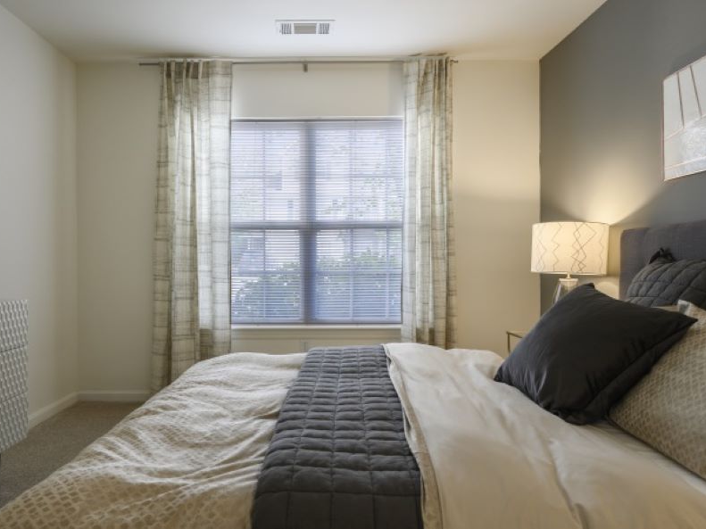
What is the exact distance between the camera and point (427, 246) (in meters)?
3.71

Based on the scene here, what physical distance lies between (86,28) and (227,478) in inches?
127

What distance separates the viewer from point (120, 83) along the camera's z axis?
3645 millimetres

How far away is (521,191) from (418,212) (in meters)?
0.84

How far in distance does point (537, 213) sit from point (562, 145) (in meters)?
0.56

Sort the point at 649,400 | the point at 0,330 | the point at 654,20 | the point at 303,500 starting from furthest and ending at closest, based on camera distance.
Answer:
the point at 654,20 → the point at 0,330 → the point at 649,400 → the point at 303,500

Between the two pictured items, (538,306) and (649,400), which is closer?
(649,400)

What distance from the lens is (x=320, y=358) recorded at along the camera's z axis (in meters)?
2.16

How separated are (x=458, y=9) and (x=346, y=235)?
1.70 m

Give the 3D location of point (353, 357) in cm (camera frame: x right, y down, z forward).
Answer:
(0, 41, 216)

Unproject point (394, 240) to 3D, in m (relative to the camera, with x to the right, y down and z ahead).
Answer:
(0.31, -0.19, 3.89)

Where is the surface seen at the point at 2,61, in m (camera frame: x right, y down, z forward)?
(-2.12, -1.23, 2.79)

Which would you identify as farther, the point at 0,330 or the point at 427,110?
the point at 427,110

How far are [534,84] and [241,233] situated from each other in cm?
253

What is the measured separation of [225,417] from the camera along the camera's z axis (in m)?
1.48

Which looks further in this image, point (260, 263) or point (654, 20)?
point (260, 263)

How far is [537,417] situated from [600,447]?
0.20 m

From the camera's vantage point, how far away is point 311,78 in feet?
12.3

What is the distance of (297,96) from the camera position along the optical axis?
3751 mm

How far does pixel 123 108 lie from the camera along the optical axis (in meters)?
3.65

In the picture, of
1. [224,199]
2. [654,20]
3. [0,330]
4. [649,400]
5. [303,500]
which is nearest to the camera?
[303,500]

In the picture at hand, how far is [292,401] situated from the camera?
1.52 m

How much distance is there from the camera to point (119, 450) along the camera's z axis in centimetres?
120
